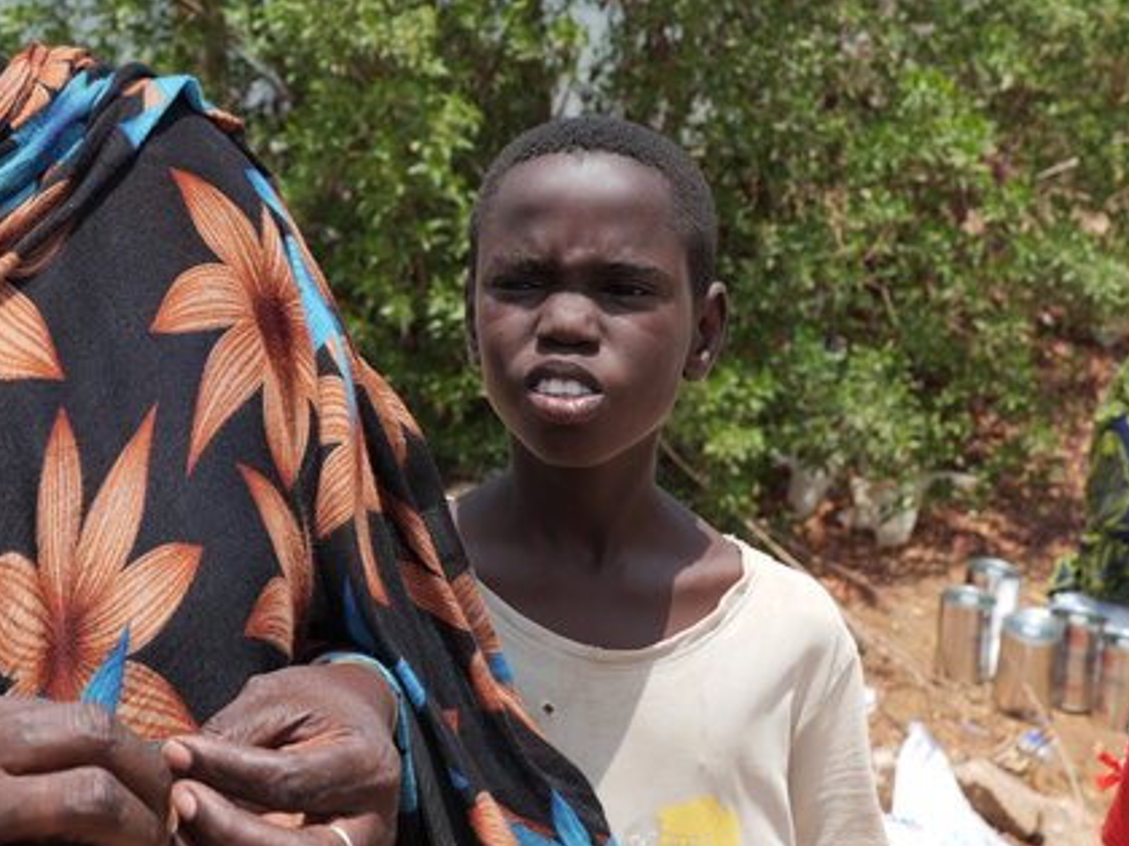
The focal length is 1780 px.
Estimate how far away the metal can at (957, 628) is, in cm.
540.2
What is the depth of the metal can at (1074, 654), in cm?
516.8
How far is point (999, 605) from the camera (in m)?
5.648
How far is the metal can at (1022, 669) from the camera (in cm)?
517.6
